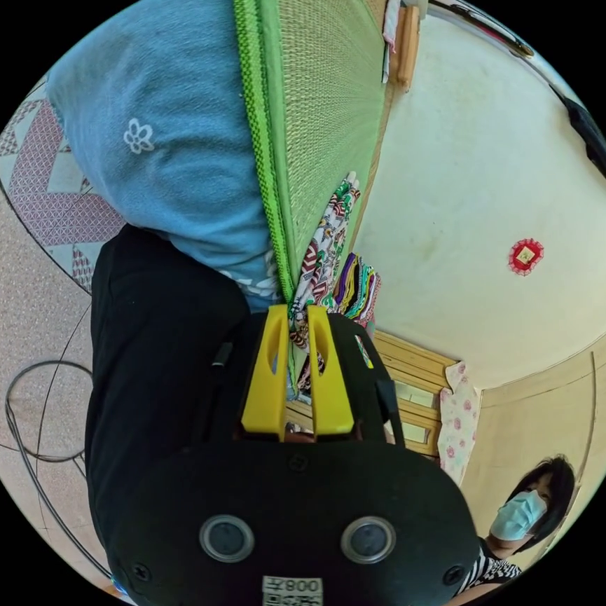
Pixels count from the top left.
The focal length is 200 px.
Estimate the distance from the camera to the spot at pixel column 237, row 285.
about 0.232 m
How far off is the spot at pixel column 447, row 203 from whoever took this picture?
about 0.943 m
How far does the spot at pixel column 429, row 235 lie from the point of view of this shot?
about 1.166 m
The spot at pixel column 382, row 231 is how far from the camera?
about 1.320 m
